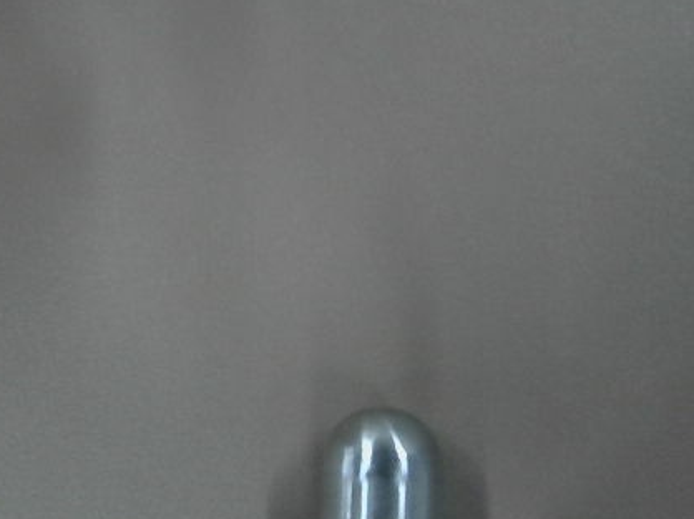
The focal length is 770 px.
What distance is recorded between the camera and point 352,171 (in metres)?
0.180

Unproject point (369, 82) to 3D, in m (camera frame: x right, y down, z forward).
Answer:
(0.005, -0.042, 0.183)

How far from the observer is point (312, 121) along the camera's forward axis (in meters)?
0.182

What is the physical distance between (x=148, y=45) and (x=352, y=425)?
0.103m

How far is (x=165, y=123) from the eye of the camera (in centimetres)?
18.3

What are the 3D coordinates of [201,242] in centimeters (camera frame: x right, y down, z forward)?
(-3.4, -0.4, 17.9)

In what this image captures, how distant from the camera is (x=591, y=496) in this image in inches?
6.69

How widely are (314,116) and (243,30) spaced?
0.028 meters

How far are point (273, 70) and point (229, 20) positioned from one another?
1.7 centimetres

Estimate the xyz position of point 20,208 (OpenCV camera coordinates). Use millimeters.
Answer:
(-78, -12, 181)

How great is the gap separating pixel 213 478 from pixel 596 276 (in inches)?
3.81

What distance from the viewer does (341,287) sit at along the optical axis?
0.579 ft

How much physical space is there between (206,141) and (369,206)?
0.137 feet

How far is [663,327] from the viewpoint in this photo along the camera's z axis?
6.85 inches

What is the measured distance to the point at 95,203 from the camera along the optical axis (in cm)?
18.0

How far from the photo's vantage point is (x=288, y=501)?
17.1 cm

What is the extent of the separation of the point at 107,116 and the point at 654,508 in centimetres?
15.2

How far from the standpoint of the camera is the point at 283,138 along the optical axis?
0.595 ft
